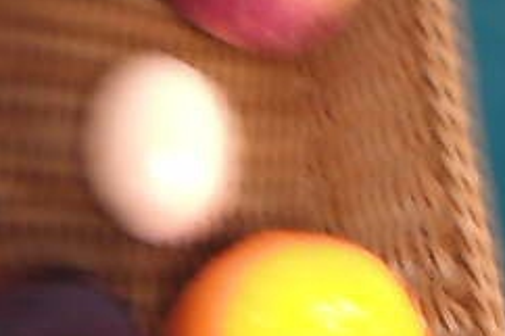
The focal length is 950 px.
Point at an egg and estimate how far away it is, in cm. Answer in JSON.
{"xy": [163, 136], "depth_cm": 28.5}
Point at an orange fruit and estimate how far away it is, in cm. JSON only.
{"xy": [297, 334], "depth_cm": 25.9}
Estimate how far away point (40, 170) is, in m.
0.307
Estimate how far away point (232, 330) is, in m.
0.258
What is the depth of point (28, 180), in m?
0.304
